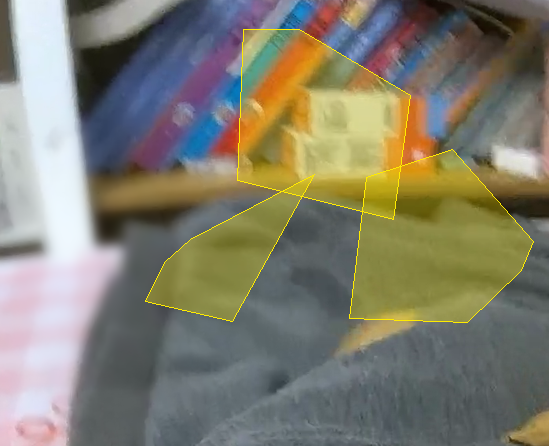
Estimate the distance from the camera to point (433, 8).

Approximately 0.598 metres.

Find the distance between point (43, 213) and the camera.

Approximately 0.475 metres.

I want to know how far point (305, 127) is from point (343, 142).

Approximately 0.038 metres.

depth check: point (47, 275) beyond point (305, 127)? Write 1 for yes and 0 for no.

0

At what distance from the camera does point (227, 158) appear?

Approximately 0.570 metres.

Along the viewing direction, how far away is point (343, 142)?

Approximately 0.556 metres.

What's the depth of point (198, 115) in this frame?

Approximately 0.572 metres.

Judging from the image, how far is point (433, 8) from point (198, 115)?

Approximately 0.283 metres.

